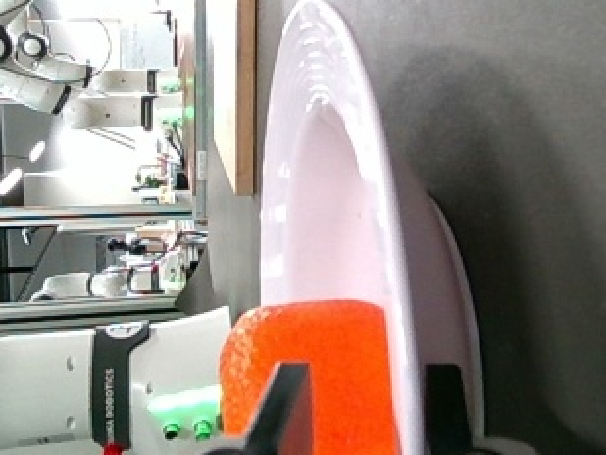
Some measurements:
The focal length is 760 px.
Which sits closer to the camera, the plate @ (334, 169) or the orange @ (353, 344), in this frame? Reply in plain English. For the plate @ (334, 169) versus the orange @ (353, 344), closer to the camera is the orange.
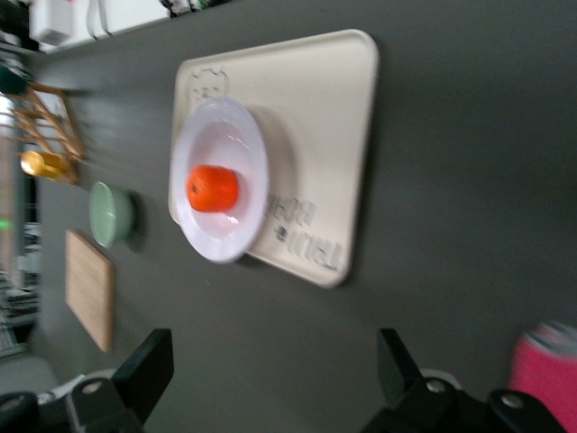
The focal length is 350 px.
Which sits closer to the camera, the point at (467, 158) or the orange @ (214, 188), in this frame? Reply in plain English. For the point at (467, 158) versus the orange @ (214, 188), closer to the camera is the point at (467, 158).
